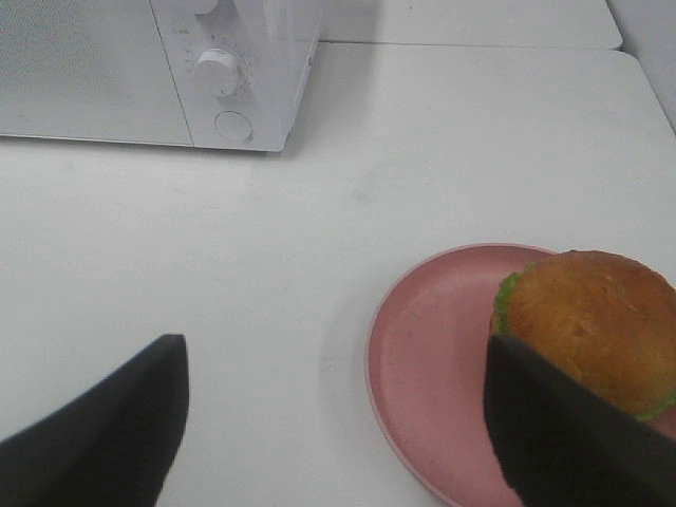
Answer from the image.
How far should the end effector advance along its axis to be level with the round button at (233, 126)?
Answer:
41.6 centimetres.
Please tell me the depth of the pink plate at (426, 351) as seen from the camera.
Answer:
38.0 centimetres.
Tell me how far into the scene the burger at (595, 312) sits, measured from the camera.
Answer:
27.0 centimetres.
